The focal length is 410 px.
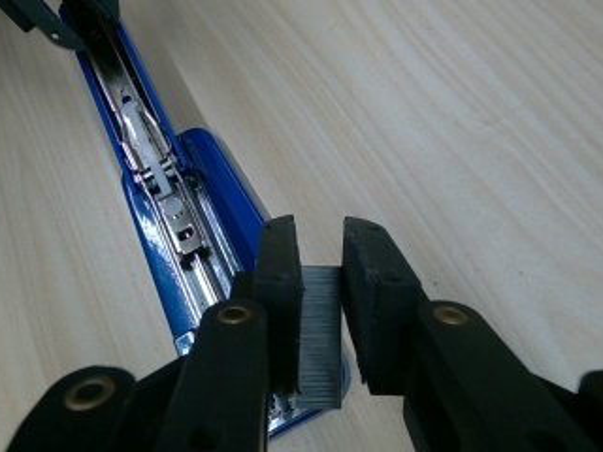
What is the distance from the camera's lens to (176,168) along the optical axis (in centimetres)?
16.0

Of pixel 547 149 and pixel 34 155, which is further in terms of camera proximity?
pixel 34 155

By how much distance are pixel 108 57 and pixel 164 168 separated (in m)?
0.064

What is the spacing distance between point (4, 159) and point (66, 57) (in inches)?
2.62

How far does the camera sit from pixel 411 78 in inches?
7.55

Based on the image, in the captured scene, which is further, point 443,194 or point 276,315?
point 443,194

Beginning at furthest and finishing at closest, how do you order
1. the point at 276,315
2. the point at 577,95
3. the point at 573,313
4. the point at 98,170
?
1. the point at 98,170
2. the point at 577,95
3. the point at 573,313
4. the point at 276,315

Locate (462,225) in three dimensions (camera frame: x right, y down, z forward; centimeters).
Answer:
(6.6, 0.0, 17.1)

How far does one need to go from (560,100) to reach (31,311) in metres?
0.257

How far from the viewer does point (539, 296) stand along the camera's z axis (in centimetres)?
16.0

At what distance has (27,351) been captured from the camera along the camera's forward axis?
183mm

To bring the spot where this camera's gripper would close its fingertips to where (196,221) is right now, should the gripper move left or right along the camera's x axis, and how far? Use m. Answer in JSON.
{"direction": "left", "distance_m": 0.044}

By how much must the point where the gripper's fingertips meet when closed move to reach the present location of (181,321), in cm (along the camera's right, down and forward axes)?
(-5.2, 3.2, 4.9)

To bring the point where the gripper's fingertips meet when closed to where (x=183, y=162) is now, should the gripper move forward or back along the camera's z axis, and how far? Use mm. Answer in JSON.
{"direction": "forward", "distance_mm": 47}

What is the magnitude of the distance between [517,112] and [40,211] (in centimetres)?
23.0

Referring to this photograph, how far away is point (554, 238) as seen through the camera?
16.5cm

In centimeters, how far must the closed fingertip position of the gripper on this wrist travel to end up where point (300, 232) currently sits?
6.7

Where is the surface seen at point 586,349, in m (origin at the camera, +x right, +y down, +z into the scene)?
(0.104, 0.045, 0.154)

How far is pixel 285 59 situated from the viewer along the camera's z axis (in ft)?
0.669

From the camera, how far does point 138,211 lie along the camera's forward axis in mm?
176

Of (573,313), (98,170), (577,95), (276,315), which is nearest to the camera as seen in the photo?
(276,315)

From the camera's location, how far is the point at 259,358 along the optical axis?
0.196ft

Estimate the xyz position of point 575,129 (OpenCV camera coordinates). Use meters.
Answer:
(0.115, -0.041, 0.176)

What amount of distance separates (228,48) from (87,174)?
9.7 centimetres

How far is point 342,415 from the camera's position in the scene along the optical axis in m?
0.158

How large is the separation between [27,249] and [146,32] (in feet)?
0.429
